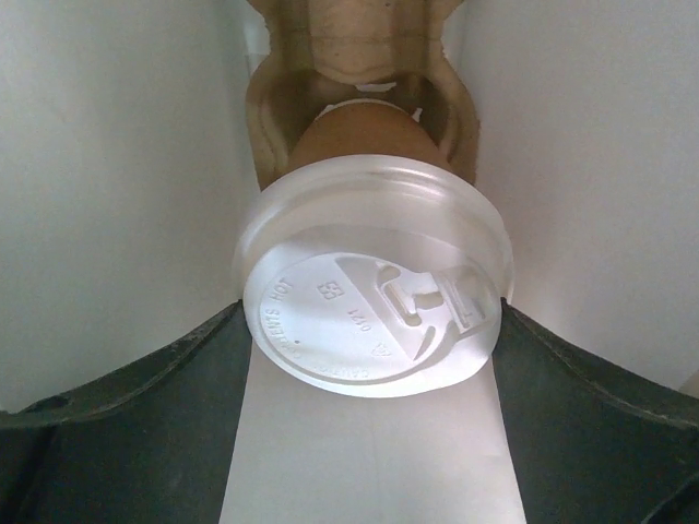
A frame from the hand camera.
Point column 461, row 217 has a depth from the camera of 5.0 inches.
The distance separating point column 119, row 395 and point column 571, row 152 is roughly 6.8 inches.
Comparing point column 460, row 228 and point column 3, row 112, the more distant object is point column 3, row 112.
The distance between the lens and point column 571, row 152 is 7.1 inches.
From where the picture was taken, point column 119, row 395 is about 3.2 inches away.
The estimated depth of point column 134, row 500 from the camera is 3.0 inches.
